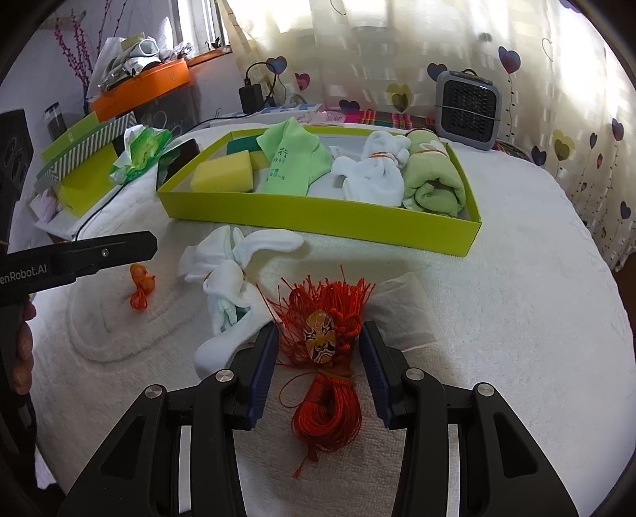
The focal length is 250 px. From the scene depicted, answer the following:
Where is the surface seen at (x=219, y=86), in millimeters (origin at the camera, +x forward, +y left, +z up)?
(491, 263, 489)

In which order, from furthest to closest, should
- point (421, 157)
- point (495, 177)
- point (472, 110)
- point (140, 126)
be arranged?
point (140, 126)
point (472, 110)
point (495, 177)
point (421, 157)

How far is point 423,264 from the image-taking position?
0.157 meters

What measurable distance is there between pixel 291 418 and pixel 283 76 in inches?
23.38

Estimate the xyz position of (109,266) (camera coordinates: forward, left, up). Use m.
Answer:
(0.104, 0.120, 0.000)

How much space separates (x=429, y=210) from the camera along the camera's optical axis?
0.170m

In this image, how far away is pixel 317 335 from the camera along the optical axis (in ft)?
0.377

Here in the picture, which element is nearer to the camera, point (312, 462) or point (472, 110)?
point (312, 462)

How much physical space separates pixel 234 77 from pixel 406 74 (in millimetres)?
419

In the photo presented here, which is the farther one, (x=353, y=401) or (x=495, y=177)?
(x=495, y=177)

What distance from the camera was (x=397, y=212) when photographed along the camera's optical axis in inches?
5.68

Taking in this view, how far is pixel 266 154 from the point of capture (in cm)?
23.9

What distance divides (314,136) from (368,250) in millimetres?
135

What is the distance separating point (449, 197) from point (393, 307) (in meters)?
0.099

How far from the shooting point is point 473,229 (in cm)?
13.5

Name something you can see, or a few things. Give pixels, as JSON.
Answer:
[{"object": "red tasselled cord ornament", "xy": [324, 358]}]

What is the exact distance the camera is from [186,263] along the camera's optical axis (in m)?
0.158

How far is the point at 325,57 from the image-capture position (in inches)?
14.80
